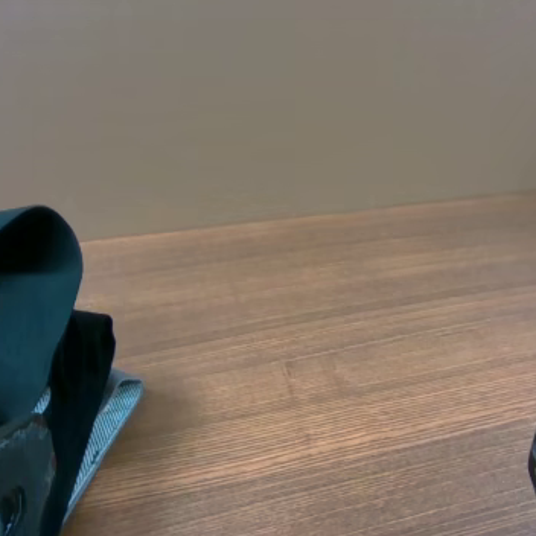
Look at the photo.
- my fingertips and the dark fabric at (87,347), less than 60 cm apart?
- Yes.
